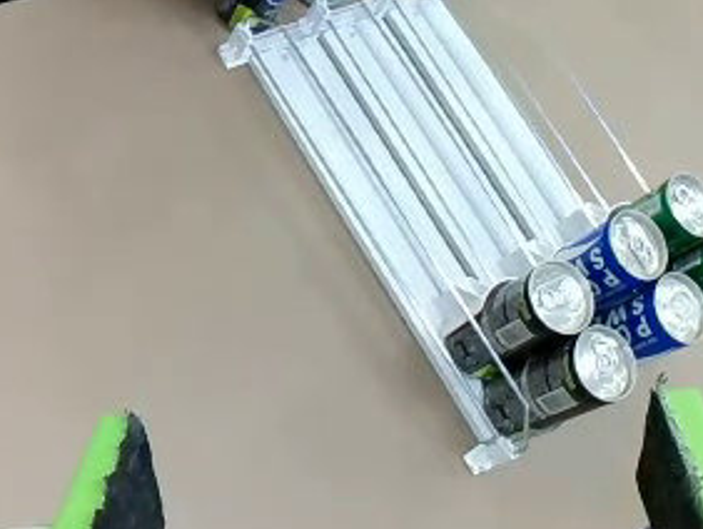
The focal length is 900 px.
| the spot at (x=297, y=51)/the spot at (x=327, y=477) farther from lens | spot at (x=297, y=51) |
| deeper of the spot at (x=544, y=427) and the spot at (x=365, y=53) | spot at (x=365, y=53) |
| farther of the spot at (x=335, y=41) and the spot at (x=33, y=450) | spot at (x=335, y=41) |
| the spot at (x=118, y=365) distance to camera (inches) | 23 |
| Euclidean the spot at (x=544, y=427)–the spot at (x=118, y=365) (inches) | 12 |
